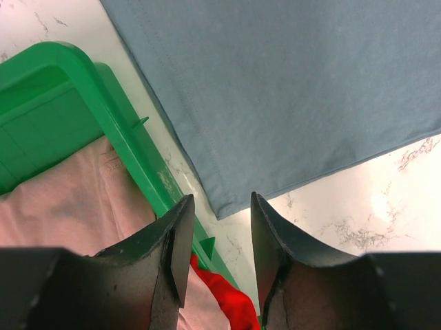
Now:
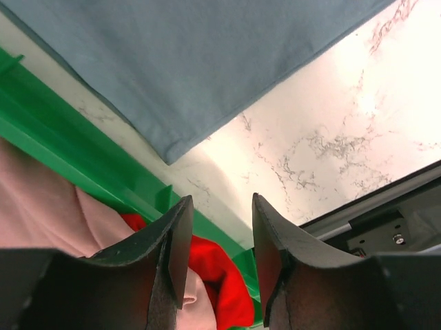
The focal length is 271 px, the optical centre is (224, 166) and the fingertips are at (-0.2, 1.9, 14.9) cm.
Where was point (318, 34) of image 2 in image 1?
[361, 149]
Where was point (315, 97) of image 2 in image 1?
[349, 194]
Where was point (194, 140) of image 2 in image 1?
[245, 205]
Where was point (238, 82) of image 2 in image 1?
[293, 169]
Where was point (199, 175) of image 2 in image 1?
[237, 234]
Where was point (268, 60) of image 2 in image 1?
[319, 158]
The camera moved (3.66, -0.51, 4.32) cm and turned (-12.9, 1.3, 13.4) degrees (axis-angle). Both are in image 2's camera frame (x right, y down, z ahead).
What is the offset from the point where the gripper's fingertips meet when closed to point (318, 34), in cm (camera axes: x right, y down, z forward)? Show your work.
In image 1: (361, 149)
Lens distortion: small
Corrected for the turn = (361, 149) rotated by (12.9, -1.3, -13.4) degrees = (345, 54)
Shift in x = 345 − 318 = 27 px
Pixels from centre = 345 − 224 = 121 px
Depth = (focal length × move right − pixels from centre × move ahead) / shift = (271 × 3.66 − 121 × 4.32) / 27 = (991.86 − 522.72) / 27 = 469.14 / 27 = 17.4 cm
Right of the camera = (x − centre x) × depth / focal length = (318 − 224) × 17.4 / 271 = 6.0 cm
Down from the camera = (y − centre y) × depth / focal length = (34 − 166) × 17.4 / 271 = -8.5 cm
Offset = (right, down, depth) − fingertips = (6.0, -8.5, 17.4) − (-0.2, 1.9, 14.9) = (6.2, -10.4, 2.5) cm
Is that point where the fingertips would close? no
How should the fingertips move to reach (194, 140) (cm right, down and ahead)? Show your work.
In image 1: (245, 205)
Lens distortion: small
Corrected for the turn = (245, 205) rotated by (12.9, -1.3, -13.4) degrees = (240, 139)
Shift in x = 240 − 194 = 46 px
Pixels from centre = 240 − 224 = 16 px
Depth = (focal length × move right − pixels from centre × move ahead) / shift = (271 × 3.66 − 16 × 4.32) / 46 = (991.86 − 69.12) / 46 = 922.74 / 46 = 20.1 cm
Right of the camera = (x − centre x) × depth / focal length = (194 − 224) × 20.1 / 271 = -2.2 cm
Down from the camera = (y − centre y) × depth / focal length = (140 − 166) × 20.1 / 271 = -1.9 cm
Offset = (right, down, depth) − fingertips = (-2.2, -1.9, 20.1) − (-0.2, 1.9, 14.9) = (-2.0, -3.8, 5.2) cm
Is that point where the fingertips would close? no
